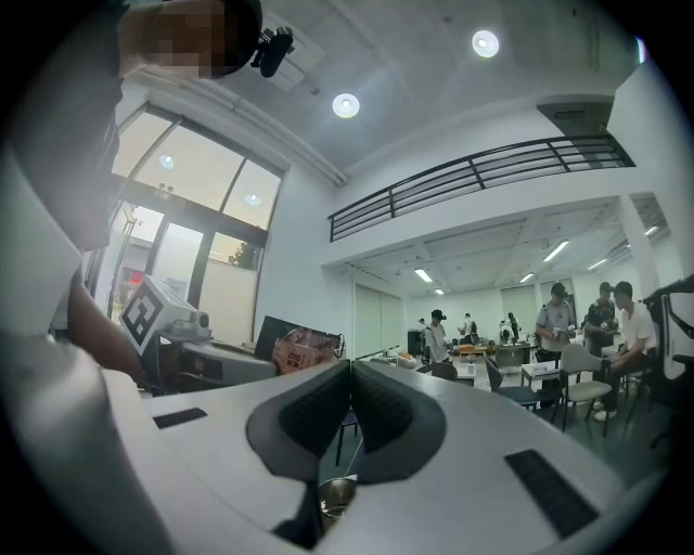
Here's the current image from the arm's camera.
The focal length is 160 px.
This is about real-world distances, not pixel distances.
distance the spot at pixel column 464, row 252 to the spot at pixel column 374, row 302: 3.7 m
extra depth of the spot at pixel column 338, row 294 over the spot at pixel column 202, row 249: 2.1 m
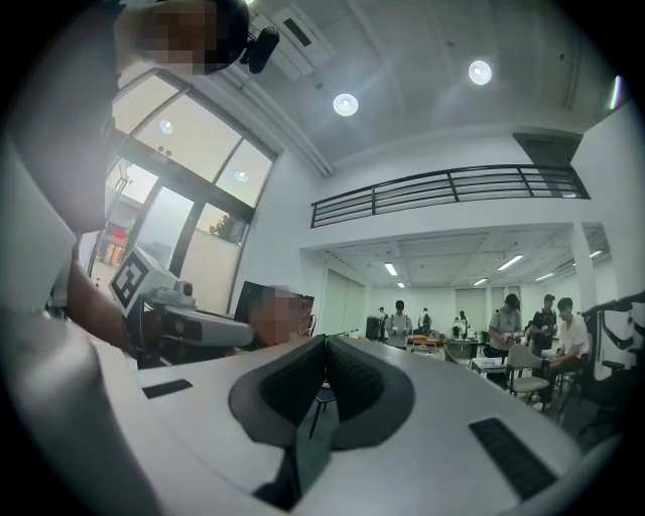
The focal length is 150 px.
distance the spot at pixel column 356, row 160 to the spot at pixel column 350, row 184: 1.0 m
extra depth of the spot at pixel column 356, row 160 over the spot at pixel column 429, row 232: 1.9 m
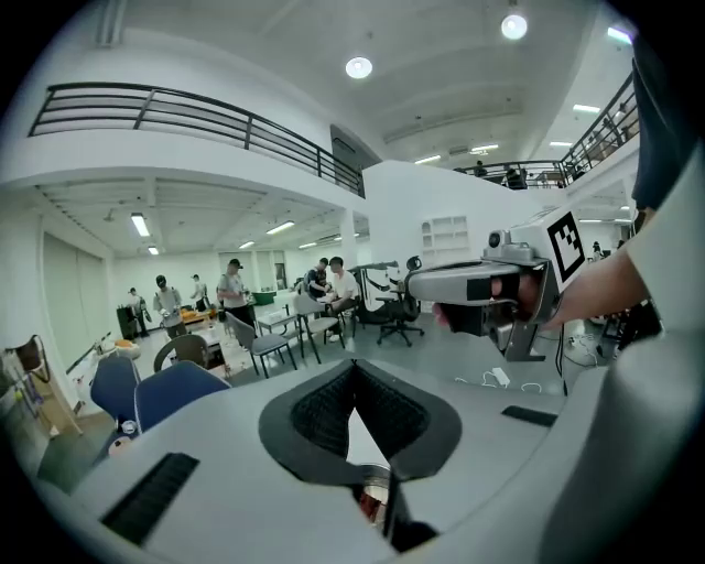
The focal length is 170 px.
distance the spot at pixel column 443, row 188 to the spot at pixel column 441, row 223: 0.9 m
extra depth of the spot at pixel column 443, row 188 over the spot at pixel column 387, row 355: 1.4 m
